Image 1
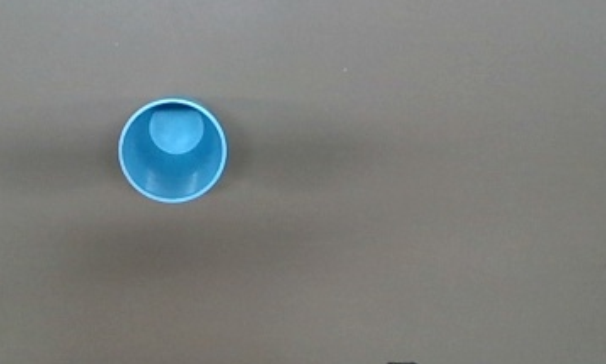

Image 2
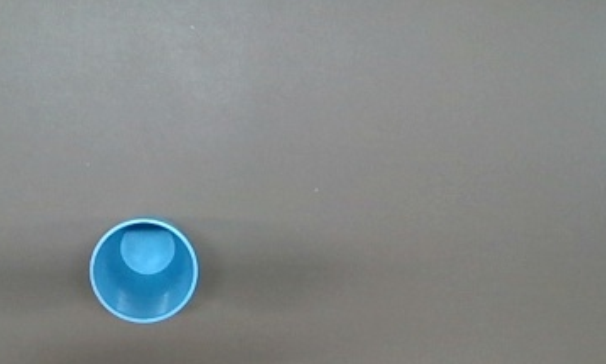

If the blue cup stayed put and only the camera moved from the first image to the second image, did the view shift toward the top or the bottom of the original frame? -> the top
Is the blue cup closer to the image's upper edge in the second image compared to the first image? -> no
